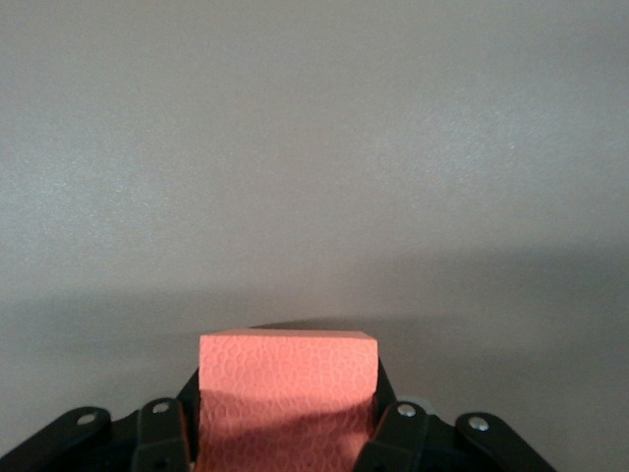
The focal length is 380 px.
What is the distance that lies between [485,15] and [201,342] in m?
0.196

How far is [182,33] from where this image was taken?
186mm

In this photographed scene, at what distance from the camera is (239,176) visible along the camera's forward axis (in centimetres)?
18.7

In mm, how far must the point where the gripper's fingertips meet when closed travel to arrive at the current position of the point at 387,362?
51

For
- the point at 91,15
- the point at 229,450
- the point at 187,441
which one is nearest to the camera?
the point at 187,441

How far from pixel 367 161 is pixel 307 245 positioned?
5.0 cm

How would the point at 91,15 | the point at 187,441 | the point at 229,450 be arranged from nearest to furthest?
the point at 187,441
the point at 229,450
the point at 91,15

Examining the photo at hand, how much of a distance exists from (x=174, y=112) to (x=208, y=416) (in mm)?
141

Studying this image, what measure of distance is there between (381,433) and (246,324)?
103 millimetres

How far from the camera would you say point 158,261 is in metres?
0.189

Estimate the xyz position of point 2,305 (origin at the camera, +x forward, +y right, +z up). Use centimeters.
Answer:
(19.0, -15.9, -3.3)

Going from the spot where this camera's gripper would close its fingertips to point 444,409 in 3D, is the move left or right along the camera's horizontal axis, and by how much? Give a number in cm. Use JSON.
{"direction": "right", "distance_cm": 7.4}

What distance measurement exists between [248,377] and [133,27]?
0.576ft

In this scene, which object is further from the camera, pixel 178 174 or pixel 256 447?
pixel 178 174

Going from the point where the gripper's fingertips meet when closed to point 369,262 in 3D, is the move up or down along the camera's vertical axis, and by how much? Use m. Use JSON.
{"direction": "up", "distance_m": 0.052}

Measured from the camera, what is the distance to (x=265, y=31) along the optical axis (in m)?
0.185

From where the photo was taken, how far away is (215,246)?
188 mm

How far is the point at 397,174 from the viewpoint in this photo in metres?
0.187

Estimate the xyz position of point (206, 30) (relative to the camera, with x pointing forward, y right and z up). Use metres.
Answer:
(0.186, -0.054, 0.103)

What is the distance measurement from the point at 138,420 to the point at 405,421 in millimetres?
78

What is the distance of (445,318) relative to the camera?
0.188 metres

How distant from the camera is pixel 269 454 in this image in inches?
4.78

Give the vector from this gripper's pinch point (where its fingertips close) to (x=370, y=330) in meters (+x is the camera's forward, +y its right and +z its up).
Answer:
(0.024, 0.036, 0.017)

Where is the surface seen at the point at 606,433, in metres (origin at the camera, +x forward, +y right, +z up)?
(0.189, 0.145, -0.096)

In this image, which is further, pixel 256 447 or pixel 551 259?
pixel 551 259

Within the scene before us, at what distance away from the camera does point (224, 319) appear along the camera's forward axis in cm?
18.9
